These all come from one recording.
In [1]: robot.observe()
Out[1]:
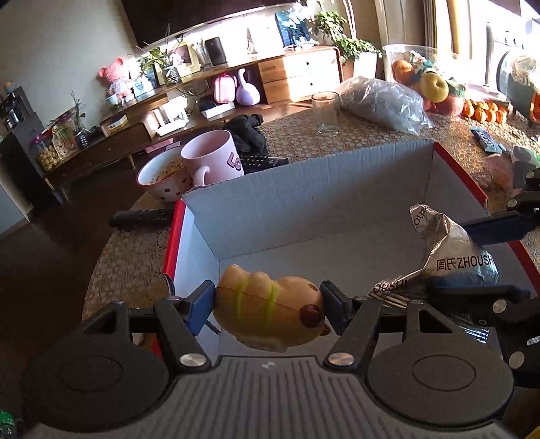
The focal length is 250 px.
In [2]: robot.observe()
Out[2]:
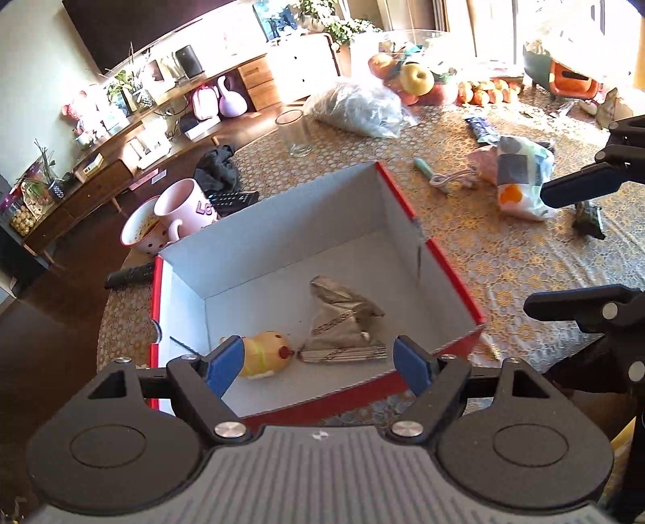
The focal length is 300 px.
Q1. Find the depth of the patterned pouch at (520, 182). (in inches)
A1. Roughly 12 in

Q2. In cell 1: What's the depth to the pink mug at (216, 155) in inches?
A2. Roughly 13 in

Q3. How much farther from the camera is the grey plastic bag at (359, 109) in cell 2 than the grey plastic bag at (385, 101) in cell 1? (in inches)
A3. 3 in

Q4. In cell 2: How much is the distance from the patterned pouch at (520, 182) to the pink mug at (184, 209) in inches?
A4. Roughly 18 in

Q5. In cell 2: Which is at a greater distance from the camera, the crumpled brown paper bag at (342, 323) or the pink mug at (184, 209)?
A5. The pink mug

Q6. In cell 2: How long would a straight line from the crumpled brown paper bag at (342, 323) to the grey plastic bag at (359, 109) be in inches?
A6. Roughly 15 in

